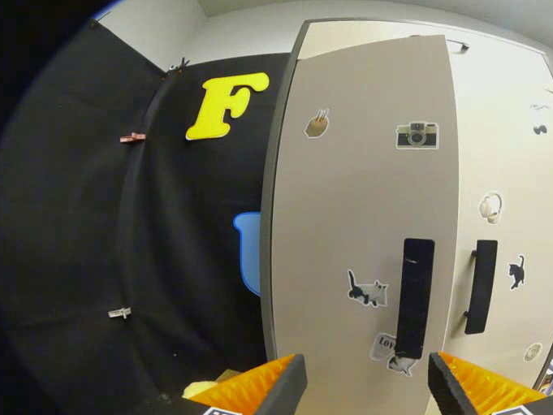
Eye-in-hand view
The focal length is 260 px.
**In this picture, how far from the camera is the spot at <408, 129>, in cm? Answer in a sentence.**
The camera is separated from the spot at <408, 129> by 25.4 cm.

**So how far away from us is the spot at <265, 182> in this picture, in cm? Answer in a sentence.**
Looking through the camera, the spot at <265, 182> is about 39.4 cm away.

**In the actual world, the spot at <370, 78> is how far from the spot at <532, 329>, in cm? Answer in a sentence.**
The 3D distance between the spot at <370, 78> and the spot at <532, 329> comes to 46.2 cm.

**Please report the distance between the lens and the spot at <346, 115>. In cm, please. Answer in a sentence.**
The distance from the camera to the spot at <346, 115> is 31.4 cm.

**i need the depth for the spot at <370, 78>
In cm, please. Answer in a sentence.**
The depth of the spot at <370, 78> is 29.7 cm.

**Under 10 cm from the camera, the spot at <442, 49>? Yes or no?**
no

**From where the camera sits, does the spot at <226, 320> lie nearer than the spot at <532, 329>? Yes or no?**
no

